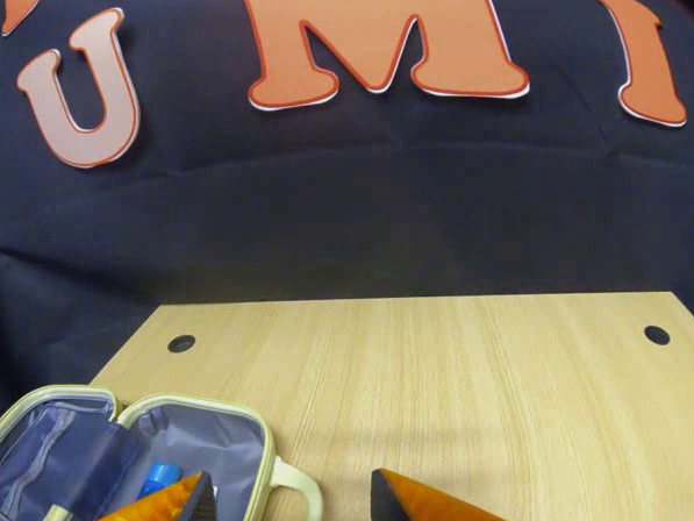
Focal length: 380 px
- the wooden worktop at pixel (499, 399) farther than the blue tube at pixel (159, 475) by: 0.12 meters
- the surface at (380, 98) range from camera: 0.44 meters
- the surface at (534, 371) depth from viewpoint: 0.46 meters
- farther target (the surface at (538, 470), the surface at (441, 358)): The surface at (441, 358)
- the surface at (564, 244) depth from viewpoint: 0.54 meters
- the surface at (240, 135) z-depth: 0.48 meters
